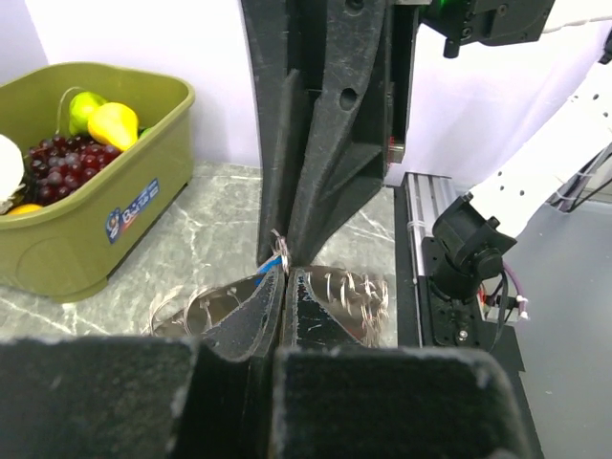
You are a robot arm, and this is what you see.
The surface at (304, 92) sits 166 mm from the camera.
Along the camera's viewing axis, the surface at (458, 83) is 631 mm out.
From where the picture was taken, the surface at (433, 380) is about 32 mm away.
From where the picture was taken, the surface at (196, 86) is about 695 mm away.
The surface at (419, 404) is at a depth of 31 mm.
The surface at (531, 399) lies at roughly 436 mm from the camera.
